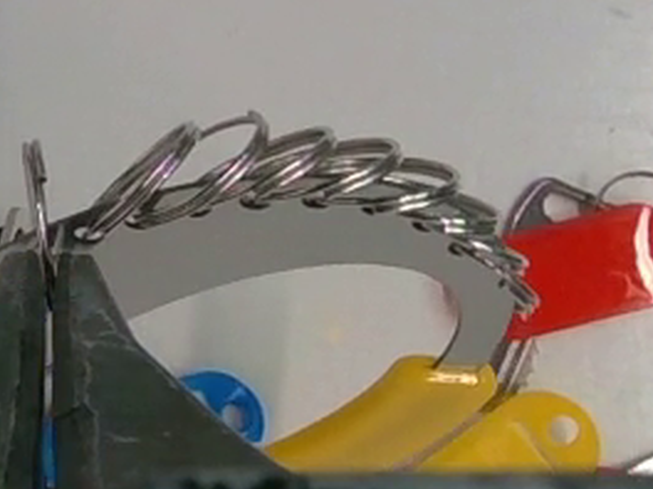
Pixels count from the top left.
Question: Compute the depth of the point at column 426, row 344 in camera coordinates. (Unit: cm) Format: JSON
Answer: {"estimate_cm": 24.7}

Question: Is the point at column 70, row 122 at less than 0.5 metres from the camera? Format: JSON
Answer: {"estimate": true}

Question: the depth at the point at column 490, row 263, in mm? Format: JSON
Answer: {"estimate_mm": 166}

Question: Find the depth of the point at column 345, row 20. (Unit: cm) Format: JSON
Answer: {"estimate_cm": 25.5}

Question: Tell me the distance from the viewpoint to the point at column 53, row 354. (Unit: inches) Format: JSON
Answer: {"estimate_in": 4.1}

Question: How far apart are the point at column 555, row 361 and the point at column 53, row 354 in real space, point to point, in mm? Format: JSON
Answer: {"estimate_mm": 162}

